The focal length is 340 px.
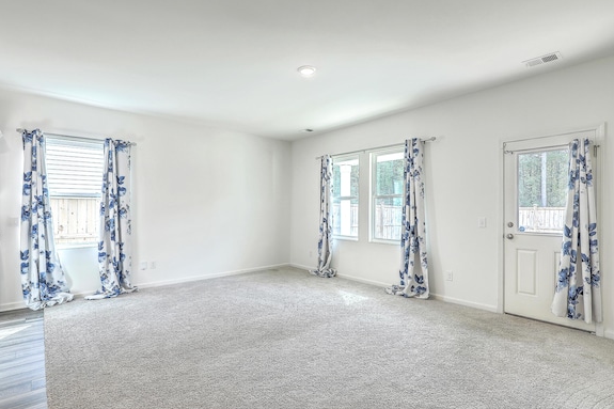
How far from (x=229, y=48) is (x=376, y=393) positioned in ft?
9.76

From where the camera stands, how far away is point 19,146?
4169mm

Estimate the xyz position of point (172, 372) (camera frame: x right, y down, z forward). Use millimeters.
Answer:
(-1004, 1252, 2485)

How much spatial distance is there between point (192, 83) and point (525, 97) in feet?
12.2

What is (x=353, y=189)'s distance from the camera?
5.90 metres

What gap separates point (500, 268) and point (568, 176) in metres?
1.22

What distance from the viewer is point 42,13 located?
2.43 m

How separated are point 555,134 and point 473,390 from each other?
276cm

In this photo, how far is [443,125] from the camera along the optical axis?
4.47 metres

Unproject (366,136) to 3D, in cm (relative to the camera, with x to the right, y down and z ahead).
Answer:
(98, -111, 550)

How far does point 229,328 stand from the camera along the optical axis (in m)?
3.40

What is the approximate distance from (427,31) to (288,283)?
3974 mm

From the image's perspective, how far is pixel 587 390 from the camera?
2245 mm

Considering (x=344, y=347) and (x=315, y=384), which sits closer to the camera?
(x=315, y=384)

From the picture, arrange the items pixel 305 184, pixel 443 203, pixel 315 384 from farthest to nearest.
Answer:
pixel 305 184
pixel 443 203
pixel 315 384

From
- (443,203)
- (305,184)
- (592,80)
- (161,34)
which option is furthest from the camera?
(305,184)

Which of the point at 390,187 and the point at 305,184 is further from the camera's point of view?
the point at 305,184

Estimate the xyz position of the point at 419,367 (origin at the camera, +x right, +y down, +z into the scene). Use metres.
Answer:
(0.86, 1.26, 2.57)

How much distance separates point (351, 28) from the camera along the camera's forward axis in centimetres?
266

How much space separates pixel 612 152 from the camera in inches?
124

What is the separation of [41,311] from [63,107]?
2619 mm

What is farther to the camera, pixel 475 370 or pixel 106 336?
pixel 106 336

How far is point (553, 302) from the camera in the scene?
3.38m
